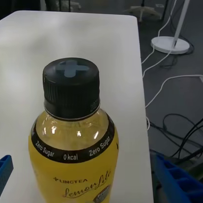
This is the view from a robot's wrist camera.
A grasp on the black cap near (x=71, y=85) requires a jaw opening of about 29 mm.
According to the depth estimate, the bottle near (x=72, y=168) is 109 mm from the camera.
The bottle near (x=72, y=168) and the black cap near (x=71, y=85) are 48 mm apart.
